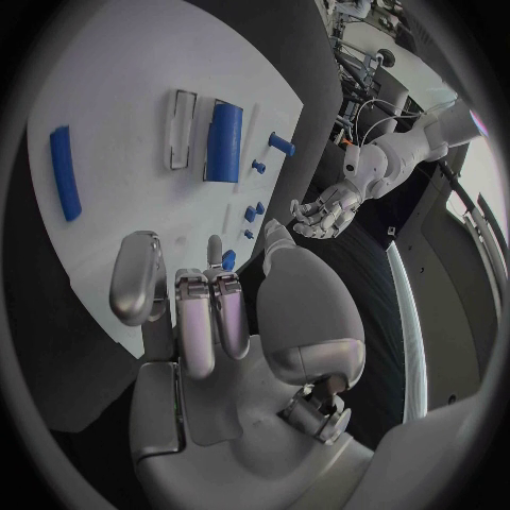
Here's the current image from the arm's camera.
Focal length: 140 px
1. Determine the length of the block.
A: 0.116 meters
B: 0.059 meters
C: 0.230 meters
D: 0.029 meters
B
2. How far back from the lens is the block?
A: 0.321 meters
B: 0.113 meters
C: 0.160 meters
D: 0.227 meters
B
